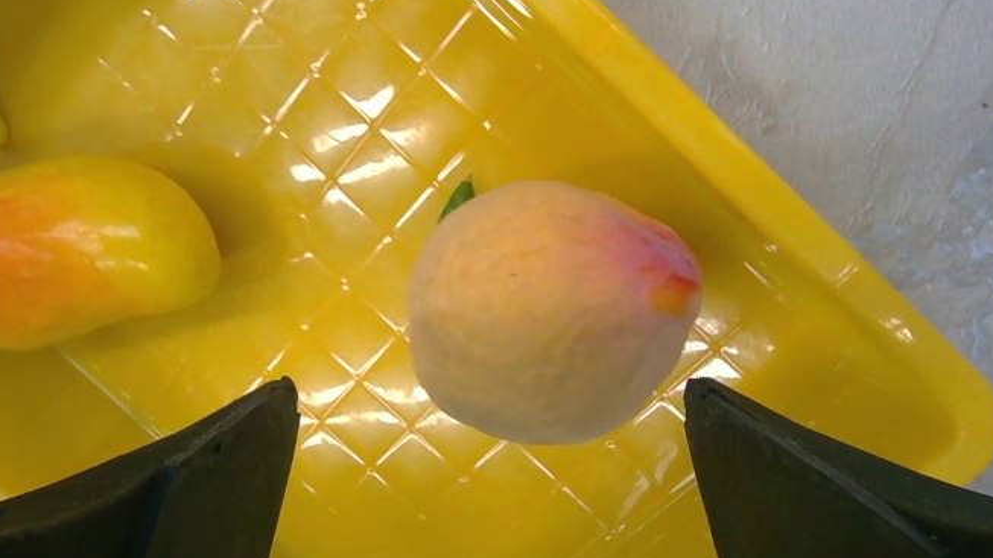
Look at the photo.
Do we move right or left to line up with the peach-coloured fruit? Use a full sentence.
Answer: Measured against the claw, the peach-coloured fruit lies right.
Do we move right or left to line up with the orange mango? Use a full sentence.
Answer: Measured against the claw, the orange mango lies left.
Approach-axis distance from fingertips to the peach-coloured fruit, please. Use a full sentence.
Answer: Looking down the gripper's axis, the fingertips are behind the peach-coloured fruit by 0.02 m.
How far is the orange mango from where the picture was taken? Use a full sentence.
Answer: The orange mango lies at roughly 0.20 m from the camera.
